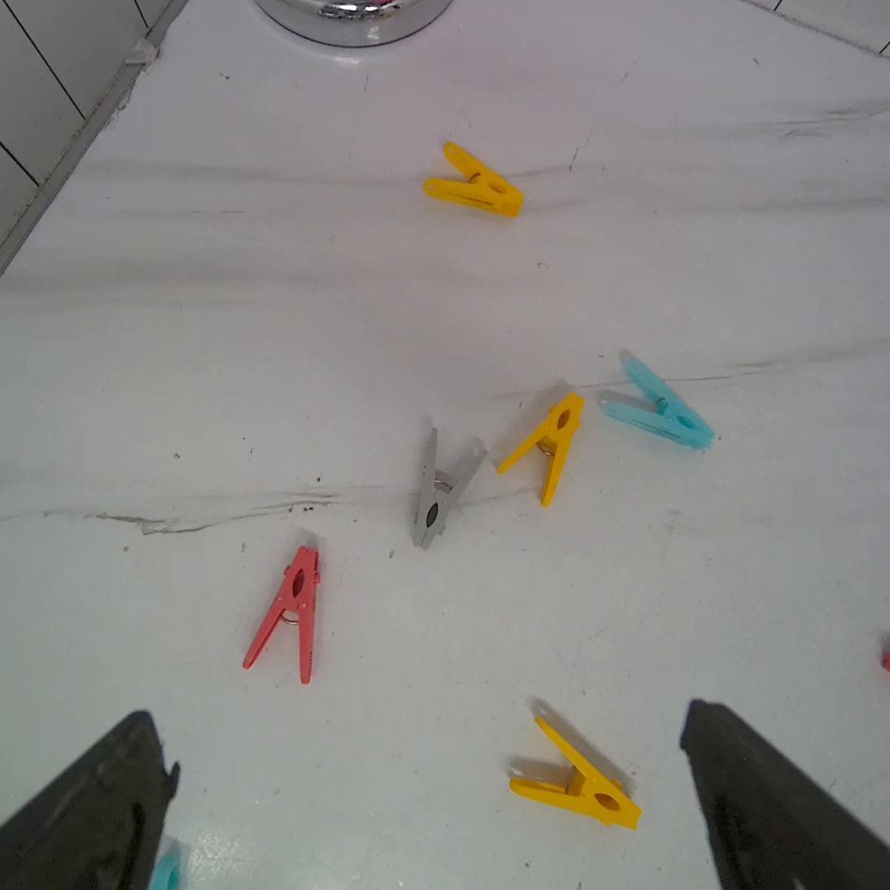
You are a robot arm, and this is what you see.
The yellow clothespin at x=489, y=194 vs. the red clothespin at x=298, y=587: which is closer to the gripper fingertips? red clothespin
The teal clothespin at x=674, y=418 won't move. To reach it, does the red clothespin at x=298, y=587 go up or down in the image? up
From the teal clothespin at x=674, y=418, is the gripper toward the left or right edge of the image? left
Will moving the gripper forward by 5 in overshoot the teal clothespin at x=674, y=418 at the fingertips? nope
